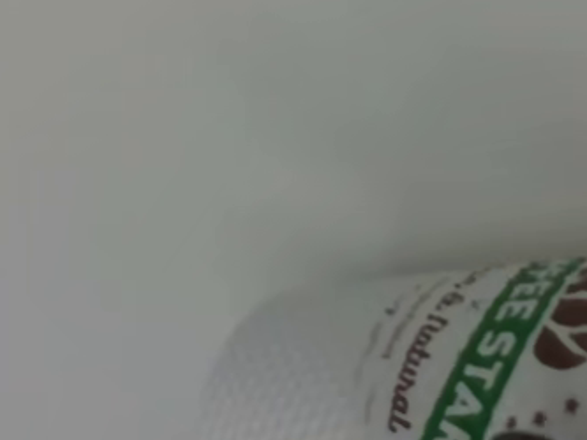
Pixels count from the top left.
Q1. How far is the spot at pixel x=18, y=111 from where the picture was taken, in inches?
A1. Roughly 11.0 inches from the viewpoint.

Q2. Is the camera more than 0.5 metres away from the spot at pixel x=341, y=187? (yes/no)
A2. No

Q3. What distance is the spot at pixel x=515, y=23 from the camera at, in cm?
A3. About 20.5 centimetres from the camera.

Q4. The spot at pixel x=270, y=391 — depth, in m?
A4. It's about 0.176 metres away.

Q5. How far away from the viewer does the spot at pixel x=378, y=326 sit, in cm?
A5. The depth is 17.0 centimetres.

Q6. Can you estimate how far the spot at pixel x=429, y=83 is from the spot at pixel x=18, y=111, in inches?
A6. It comes to 4.6 inches.

